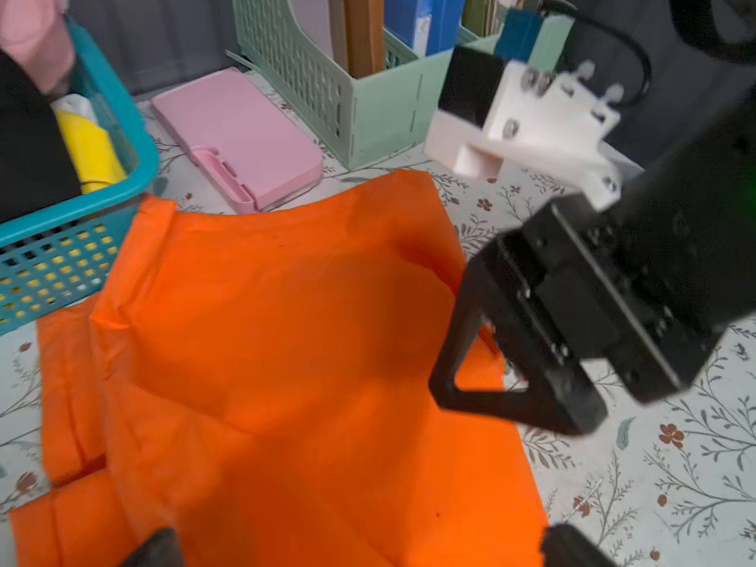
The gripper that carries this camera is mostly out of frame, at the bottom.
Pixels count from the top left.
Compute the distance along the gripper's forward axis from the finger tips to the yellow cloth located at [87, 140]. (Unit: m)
0.228 m

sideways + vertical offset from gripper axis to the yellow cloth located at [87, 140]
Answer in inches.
7.1 in left, 2.3 in up

